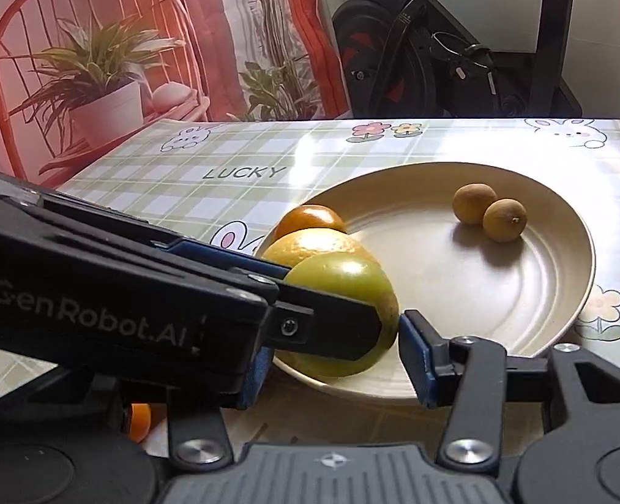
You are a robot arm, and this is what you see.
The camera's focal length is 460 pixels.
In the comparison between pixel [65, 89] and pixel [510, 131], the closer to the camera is pixel [510, 131].
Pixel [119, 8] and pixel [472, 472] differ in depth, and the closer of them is pixel [472, 472].
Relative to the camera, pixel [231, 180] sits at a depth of 434 mm.
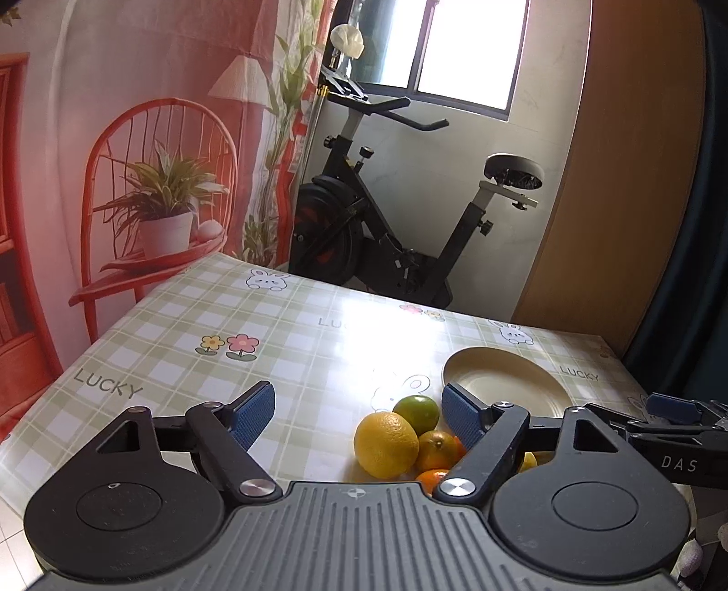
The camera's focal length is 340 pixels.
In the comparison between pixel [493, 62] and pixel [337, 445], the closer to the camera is pixel [337, 445].
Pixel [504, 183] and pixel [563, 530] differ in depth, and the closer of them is pixel [563, 530].
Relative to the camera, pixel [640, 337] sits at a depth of 582 mm.
